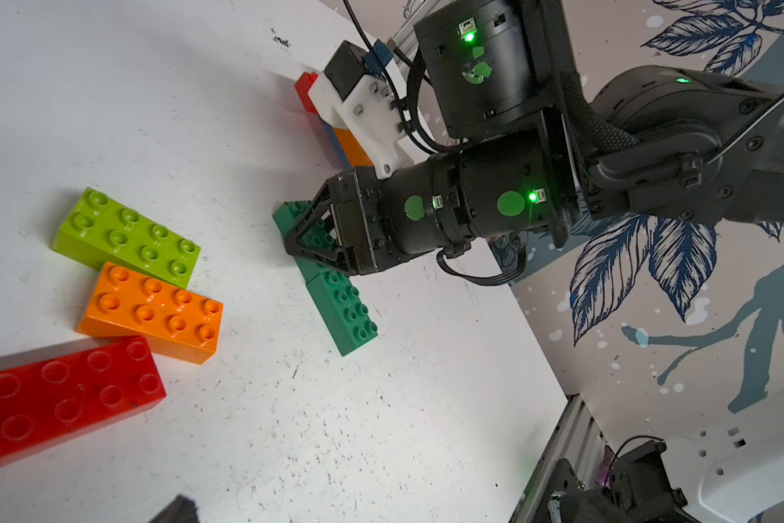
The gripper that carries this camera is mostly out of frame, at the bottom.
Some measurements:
the orange brick at (138, 305) side-to-side offset from the fingertips (millimeters; use signs: + is right): -129
the orange brick at (138, 305) depth along approach from fingertips (millimeters): 117
